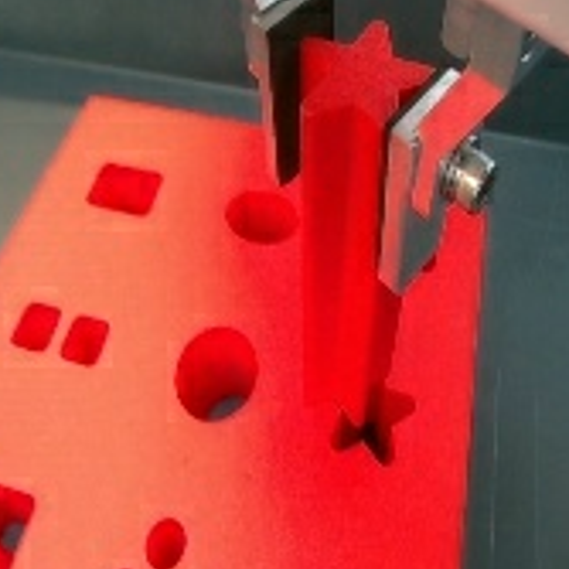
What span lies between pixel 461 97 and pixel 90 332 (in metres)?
0.20

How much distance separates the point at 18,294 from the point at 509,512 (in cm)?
24.6

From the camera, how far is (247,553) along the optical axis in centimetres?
19.6

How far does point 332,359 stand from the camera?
0.17 m

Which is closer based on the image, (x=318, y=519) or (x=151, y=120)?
(x=318, y=519)

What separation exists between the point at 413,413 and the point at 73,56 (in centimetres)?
34.6

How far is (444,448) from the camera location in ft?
0.69

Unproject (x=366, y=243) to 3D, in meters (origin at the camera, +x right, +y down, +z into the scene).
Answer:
(0.021, -0.008, 0.134)

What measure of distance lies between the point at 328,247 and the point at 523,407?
178 millimetres

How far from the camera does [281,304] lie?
24.6cm

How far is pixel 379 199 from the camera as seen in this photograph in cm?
12.4

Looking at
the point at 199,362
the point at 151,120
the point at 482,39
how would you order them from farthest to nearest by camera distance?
the point at 151,120
the point at 199,362
the point at 482,39

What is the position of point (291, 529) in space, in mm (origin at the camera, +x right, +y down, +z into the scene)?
(3, 70, 199)

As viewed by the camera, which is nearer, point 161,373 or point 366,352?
point 366,352

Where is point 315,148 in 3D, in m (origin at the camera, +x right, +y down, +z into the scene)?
(0.007, -0.024, 0.124)

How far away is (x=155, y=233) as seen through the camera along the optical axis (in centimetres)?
27.0

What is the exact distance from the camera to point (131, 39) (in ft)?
1.31

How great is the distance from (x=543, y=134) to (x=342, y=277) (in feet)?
0.88

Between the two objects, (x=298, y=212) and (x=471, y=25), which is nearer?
(x=471, y=25)

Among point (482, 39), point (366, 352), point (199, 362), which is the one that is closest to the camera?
point (482, 39)

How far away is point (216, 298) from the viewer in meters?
0.25

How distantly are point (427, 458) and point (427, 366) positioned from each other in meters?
0.03

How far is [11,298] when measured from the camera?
0.26 meters
